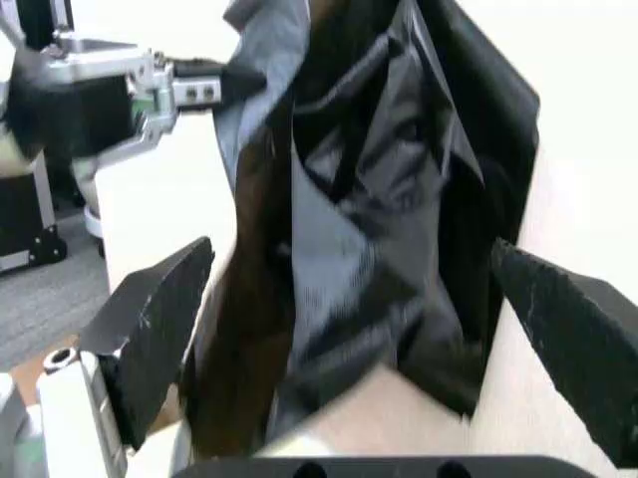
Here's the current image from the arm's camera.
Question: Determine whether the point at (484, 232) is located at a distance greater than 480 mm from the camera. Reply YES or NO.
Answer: NO

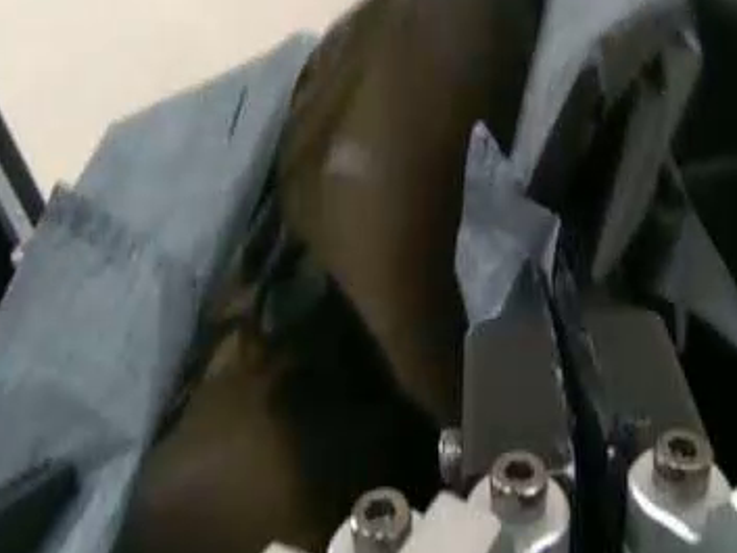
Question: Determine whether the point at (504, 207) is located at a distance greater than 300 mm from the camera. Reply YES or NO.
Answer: NO

